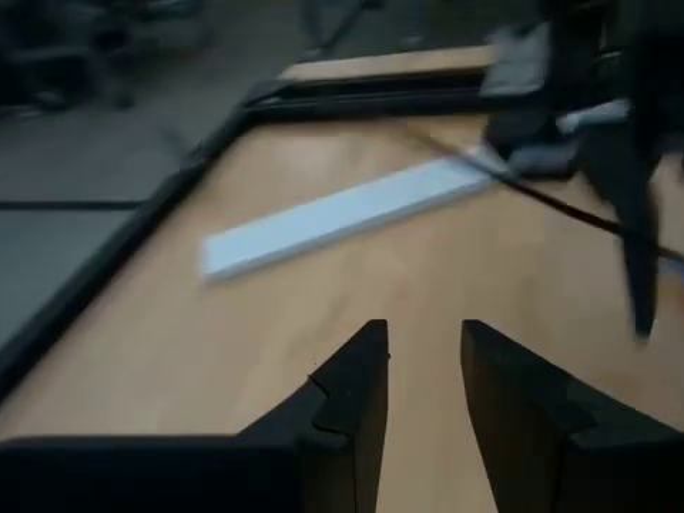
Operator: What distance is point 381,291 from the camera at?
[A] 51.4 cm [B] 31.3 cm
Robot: [B]
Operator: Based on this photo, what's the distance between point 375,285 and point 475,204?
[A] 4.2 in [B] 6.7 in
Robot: [A]
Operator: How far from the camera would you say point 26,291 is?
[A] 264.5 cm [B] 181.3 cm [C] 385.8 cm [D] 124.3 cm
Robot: [B]
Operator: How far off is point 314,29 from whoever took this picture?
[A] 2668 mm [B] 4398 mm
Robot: [A]
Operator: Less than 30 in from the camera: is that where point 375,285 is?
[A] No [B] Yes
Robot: [B]
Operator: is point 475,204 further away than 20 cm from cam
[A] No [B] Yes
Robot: [B]
